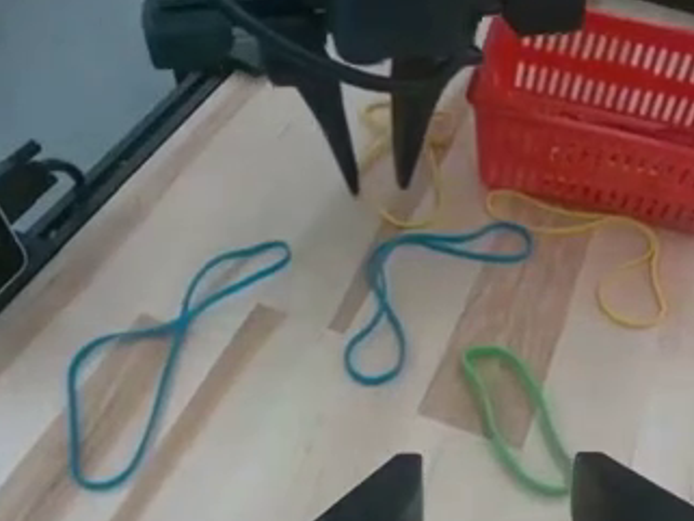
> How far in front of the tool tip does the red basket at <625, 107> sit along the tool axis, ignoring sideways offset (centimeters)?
35.7 cm
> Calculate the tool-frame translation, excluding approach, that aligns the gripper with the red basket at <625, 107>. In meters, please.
0.105 m to the right, 0.050 m up
